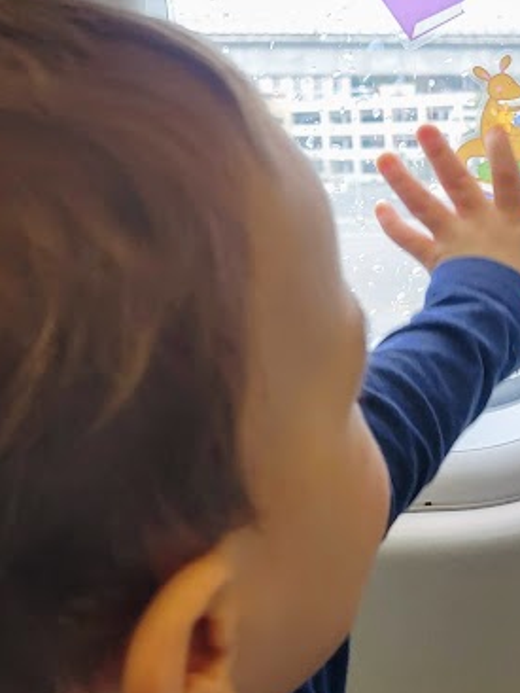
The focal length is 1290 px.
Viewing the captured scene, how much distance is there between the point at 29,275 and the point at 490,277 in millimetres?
397

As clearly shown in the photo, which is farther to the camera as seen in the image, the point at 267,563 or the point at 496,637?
the point at 496,637

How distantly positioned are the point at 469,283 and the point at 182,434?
1.12 ft

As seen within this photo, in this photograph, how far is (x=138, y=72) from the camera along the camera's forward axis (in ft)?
1.39

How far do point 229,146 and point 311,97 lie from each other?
1.66 feet

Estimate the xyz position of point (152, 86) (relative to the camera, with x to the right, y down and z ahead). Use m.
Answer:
(-0.03, -0.08, 0.42)

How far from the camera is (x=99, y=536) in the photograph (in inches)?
17.2

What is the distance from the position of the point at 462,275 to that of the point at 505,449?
0.21m

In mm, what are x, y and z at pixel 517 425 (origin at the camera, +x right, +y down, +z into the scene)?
(187, 57, 933)

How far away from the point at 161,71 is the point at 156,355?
9 centimetres

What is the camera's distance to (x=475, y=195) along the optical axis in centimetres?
77

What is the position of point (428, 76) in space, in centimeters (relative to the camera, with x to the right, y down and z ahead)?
(12, -19, 91)

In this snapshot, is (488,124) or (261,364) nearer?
(261,364)

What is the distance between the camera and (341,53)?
91 centimetres

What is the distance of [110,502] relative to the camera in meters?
0.43

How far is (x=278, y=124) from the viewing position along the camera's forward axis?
1.55ft

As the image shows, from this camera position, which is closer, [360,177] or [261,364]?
[261,364]

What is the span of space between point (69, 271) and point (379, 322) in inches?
23.7

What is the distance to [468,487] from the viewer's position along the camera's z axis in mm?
907

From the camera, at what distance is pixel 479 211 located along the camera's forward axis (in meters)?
0.78

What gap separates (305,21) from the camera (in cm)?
90
